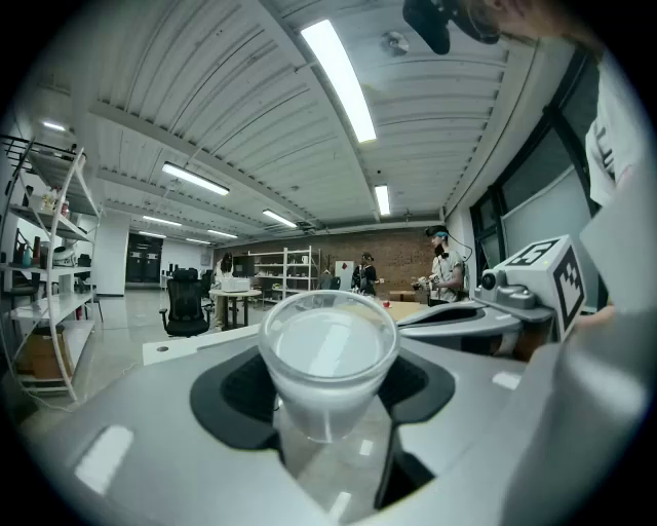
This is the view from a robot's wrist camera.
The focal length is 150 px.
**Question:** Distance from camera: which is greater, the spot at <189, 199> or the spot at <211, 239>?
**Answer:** the spot at <211, 239>

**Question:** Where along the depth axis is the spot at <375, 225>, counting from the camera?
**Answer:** approx. 4.03 m

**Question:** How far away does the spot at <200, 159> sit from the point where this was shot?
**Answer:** approx. 1.59 m

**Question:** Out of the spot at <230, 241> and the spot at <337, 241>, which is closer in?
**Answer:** the spot at <337, 241>

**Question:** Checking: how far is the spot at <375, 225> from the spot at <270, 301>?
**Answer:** approx. 4.00 m

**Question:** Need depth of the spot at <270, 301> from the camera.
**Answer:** approx. 4.83 m

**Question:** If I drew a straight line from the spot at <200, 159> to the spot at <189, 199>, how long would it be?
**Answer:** approx. 1.98 m

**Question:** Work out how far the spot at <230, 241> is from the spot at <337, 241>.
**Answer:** approx. 4.50 m

